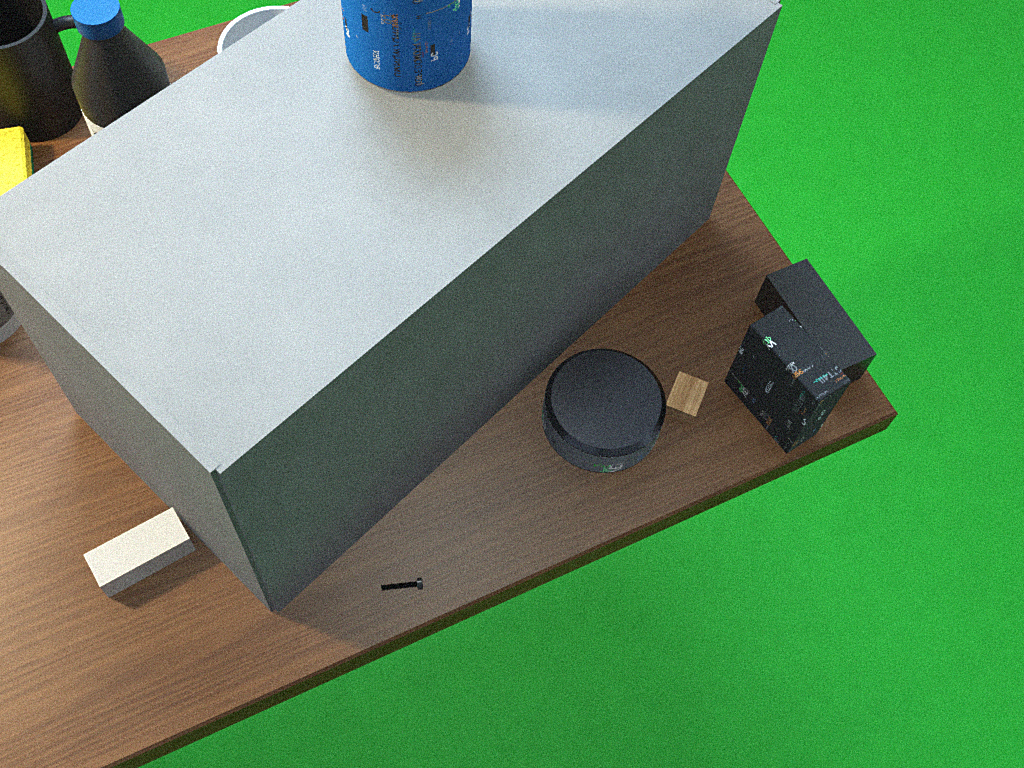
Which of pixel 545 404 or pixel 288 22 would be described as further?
pixel 545 404

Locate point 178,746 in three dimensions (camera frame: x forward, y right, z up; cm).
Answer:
(71.3, -21.0, -22.8)

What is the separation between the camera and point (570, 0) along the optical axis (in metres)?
0.704

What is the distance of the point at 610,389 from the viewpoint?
2.585ft

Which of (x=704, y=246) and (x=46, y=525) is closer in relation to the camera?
(x=46, y=525)

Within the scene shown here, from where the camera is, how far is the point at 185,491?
650 mm

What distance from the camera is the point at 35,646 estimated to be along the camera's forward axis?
0.717 m

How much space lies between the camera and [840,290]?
76.48 inches

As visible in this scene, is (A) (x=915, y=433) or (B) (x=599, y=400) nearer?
(B) (x=599, y=400)

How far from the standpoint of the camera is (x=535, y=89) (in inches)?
26.28

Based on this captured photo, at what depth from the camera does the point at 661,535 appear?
1710 mm

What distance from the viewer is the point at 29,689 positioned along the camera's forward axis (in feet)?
2.309

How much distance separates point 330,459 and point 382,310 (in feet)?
0.321

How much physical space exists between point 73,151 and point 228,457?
0.696 ft

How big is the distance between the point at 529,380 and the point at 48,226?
34.9 centimetres

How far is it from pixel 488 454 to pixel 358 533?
10.8cm

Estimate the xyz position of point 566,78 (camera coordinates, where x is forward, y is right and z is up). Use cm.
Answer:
(67.3, 3.2, 18.1)
